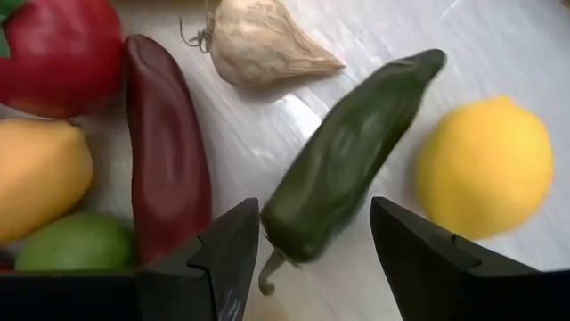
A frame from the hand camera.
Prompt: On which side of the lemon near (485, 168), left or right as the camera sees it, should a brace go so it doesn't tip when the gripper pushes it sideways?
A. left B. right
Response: B

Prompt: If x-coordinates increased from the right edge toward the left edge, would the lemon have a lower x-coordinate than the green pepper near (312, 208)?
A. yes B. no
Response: A

